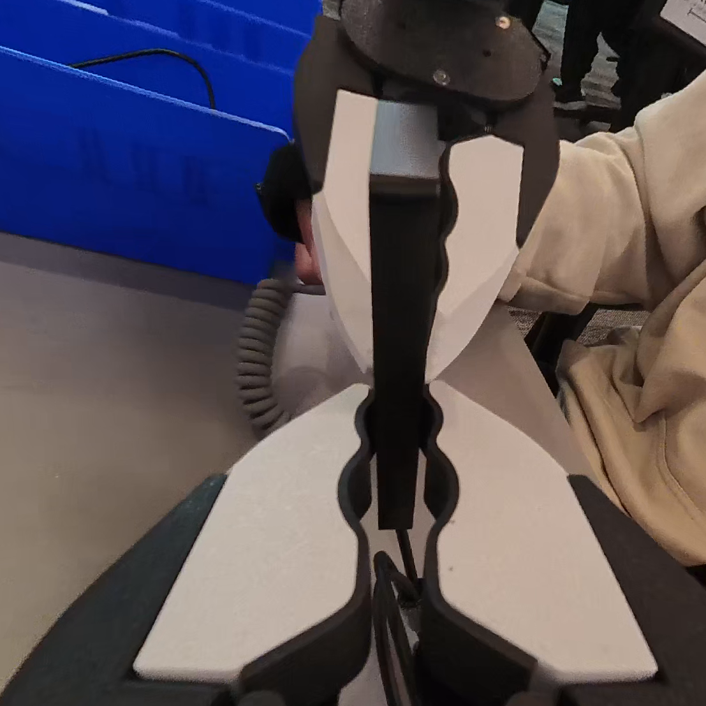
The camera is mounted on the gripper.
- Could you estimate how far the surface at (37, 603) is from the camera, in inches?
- 7.4 in
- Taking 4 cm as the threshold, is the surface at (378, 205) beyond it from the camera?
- yes
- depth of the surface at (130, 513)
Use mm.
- 218 mm
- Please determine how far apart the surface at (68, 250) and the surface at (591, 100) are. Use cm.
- 330.9 cm
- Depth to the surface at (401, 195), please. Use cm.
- 7.9 cm
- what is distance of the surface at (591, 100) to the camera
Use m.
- 2.962 m
